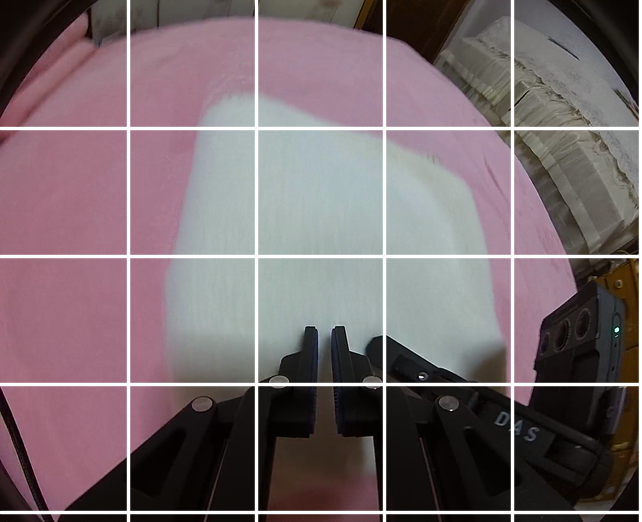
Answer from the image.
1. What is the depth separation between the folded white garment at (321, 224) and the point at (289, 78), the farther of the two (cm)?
14.3
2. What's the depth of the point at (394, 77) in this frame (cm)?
49.6
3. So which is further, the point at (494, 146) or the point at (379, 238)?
point at (494, 146)
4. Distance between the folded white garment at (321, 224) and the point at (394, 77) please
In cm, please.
58.3
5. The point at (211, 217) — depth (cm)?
22.7
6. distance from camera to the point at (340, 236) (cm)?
23.5
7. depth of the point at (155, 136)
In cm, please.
25.5
